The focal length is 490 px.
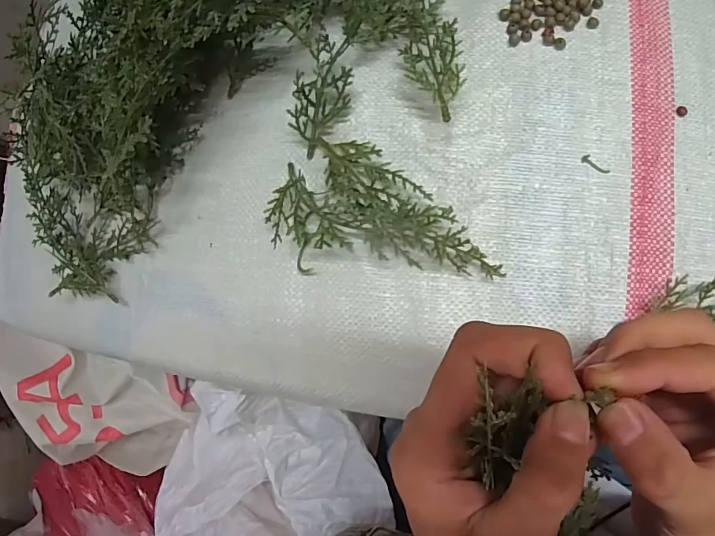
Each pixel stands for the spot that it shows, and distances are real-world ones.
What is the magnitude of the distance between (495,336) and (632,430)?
0.054 m

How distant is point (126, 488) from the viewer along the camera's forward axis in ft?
3.382

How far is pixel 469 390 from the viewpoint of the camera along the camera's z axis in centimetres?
14.7

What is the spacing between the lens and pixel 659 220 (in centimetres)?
24.4

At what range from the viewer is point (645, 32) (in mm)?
248

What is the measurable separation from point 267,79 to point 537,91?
18.2 centimetres

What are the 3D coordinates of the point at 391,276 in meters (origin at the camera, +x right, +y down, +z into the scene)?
(0.020, 0.005, 0.289)

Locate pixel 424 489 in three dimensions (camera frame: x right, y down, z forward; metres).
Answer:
(0.020, 0.073, 0.148)

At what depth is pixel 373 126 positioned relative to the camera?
290mm

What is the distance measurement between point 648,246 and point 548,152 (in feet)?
0.267

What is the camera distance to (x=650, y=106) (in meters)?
0.247

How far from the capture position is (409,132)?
0.285 m

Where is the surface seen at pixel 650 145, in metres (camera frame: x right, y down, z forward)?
(0.171, -0.079, 0.248)

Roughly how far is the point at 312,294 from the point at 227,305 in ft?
0.211

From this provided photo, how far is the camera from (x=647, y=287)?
24.5 cm

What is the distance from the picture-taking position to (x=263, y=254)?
0.314 metres
